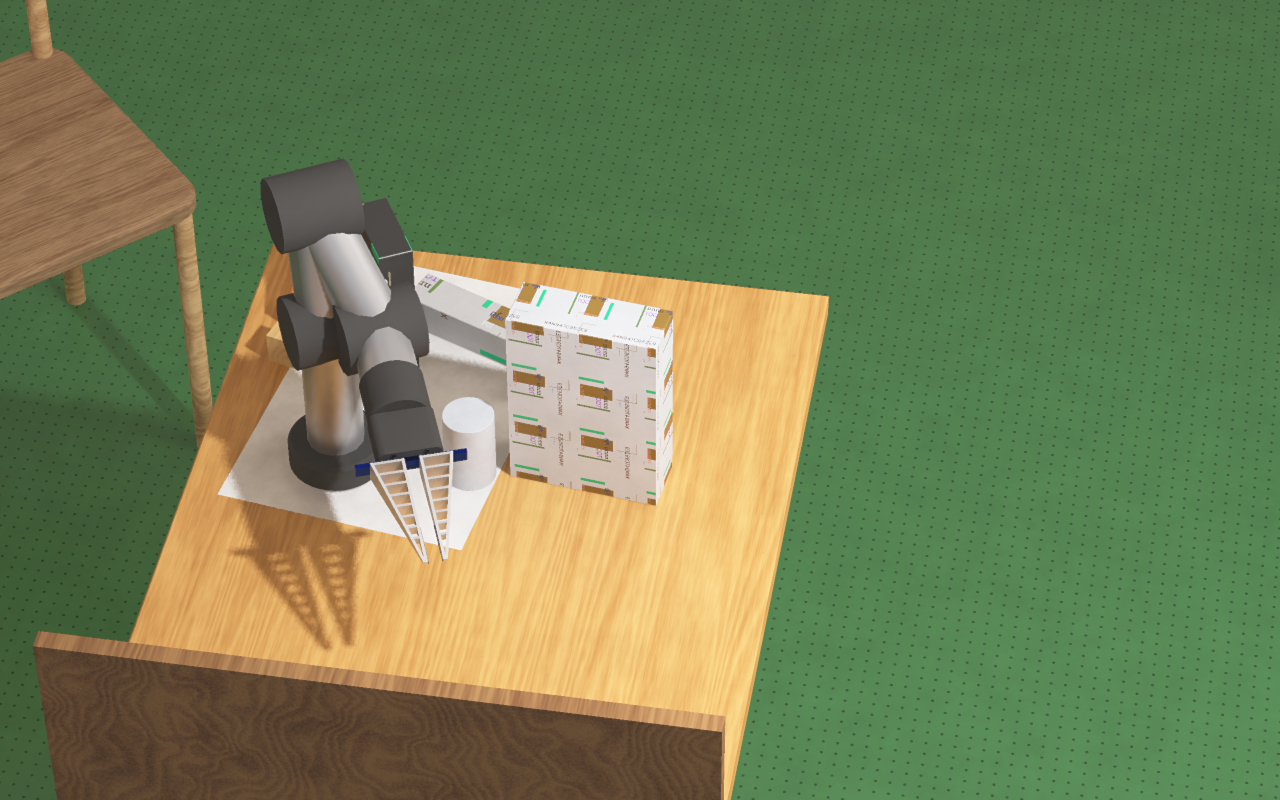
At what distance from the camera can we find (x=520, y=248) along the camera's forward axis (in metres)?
5.804

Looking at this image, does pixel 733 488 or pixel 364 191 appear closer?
pixel 733 488

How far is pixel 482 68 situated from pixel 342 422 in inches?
81.62

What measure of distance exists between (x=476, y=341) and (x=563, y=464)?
0.234 m

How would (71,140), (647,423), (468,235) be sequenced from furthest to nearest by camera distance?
(468,235) → (71,140) → (647,423)

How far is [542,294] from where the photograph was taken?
4.052 meters

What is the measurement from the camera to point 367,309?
4000mm

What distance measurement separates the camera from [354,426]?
4.136 metres

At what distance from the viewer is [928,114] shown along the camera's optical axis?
6.033 meters

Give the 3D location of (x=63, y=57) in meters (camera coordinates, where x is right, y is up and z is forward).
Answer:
(-0.802, 0.477, 5.400)

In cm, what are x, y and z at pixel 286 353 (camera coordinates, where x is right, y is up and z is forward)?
(-39.1, 5.1, 429.3)

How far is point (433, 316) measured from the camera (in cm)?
432.3

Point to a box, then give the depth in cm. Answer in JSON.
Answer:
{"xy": [590, 392], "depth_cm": 405.9}

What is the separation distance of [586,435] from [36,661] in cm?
69.2

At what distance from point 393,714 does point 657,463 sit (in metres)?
0.561

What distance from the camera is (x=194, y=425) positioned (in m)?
5.525

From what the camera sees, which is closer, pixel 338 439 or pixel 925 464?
pixel 338 439

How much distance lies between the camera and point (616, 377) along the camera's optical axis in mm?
4033
